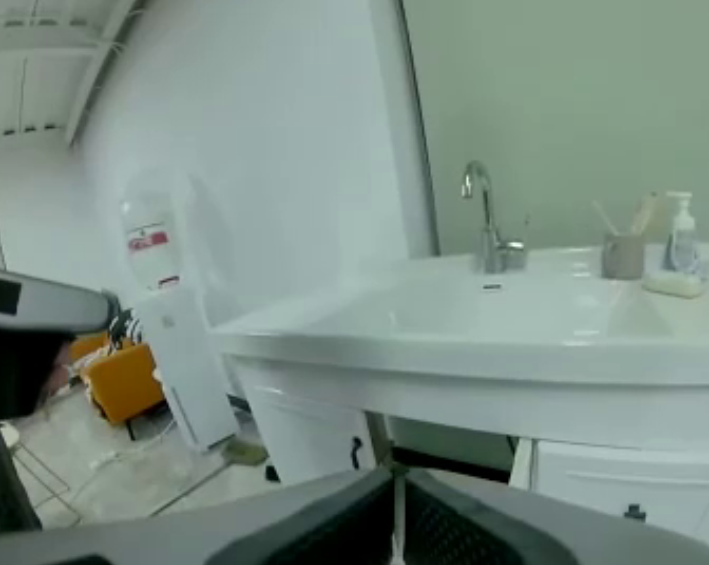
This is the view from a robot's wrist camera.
Of the pair the cabinet door at 298,418 and the sink at 530,357, the one farther out is the cabinet door.
Along the camera's viewing axis, pixel 509,321 is 39.1 cm out.
Pixel 323,232 appears at a camera distance of 109.4 cm.
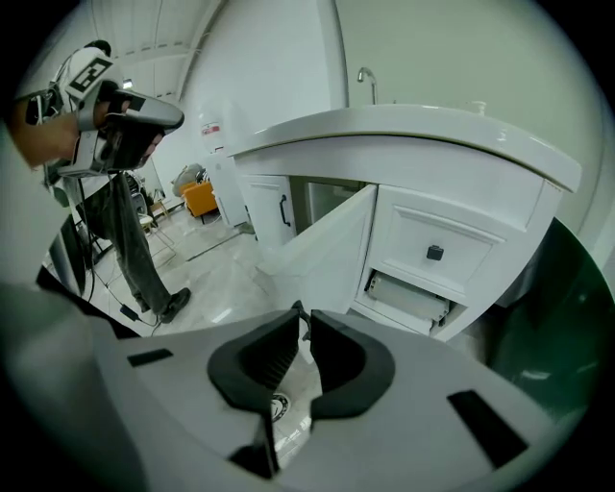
Of the pair the black knob at 433,253 and pixel 417,309, the one farther out is pixel 417,309.
Along the camera's viewing axis, pixel 393,316 is 44.4 cm out.
Pixel 399,269 appears at a camera distance of 31.3 cm.
